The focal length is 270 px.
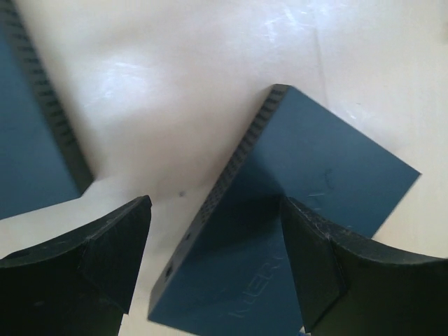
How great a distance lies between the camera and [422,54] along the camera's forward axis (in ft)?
0.520

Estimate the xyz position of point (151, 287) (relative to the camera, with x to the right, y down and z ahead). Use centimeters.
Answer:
(-5.1, 7.9, 18.6)

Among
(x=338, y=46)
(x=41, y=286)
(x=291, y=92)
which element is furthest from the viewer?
(x=338, y=46)

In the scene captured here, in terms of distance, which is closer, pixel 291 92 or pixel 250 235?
pixel 291 92

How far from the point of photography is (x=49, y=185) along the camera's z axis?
129mm

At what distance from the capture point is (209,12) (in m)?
0.136

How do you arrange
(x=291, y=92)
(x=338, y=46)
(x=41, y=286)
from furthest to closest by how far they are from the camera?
(x=338, y=46), (x=291, y=92), (x=41, y=286)

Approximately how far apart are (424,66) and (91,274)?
0.201 m

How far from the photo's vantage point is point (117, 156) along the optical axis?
15.4 centimetres

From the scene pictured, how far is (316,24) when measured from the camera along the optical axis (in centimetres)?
14.5

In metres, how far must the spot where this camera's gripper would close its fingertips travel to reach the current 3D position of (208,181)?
0.020

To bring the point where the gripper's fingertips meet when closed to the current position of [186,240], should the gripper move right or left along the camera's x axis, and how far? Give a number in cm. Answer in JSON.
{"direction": "left", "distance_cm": 1.9}

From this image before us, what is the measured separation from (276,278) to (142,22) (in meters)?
0.157

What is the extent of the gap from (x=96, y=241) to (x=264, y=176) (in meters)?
0.084

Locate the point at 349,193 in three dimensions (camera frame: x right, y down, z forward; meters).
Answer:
(0.070, 0.012, 0.153)

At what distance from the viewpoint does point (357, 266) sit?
0.214ft

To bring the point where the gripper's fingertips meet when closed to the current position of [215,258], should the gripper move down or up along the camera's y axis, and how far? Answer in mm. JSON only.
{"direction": "down", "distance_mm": 32}

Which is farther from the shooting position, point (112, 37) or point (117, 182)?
point (117, 182)

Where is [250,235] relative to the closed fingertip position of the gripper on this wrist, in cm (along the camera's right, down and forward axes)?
(2.0, 1.9, 0.2)

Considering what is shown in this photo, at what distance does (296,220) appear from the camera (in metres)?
0.120

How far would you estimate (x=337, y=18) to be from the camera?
0.145m

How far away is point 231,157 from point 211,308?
9.2 cm

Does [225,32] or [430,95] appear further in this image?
[430,95]

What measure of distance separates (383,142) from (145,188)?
0.151m

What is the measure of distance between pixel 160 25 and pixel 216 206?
0.095 metres

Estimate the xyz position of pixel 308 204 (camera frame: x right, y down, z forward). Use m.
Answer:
(0.046, 0.018, 0.151)

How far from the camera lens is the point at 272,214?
0.149 metres
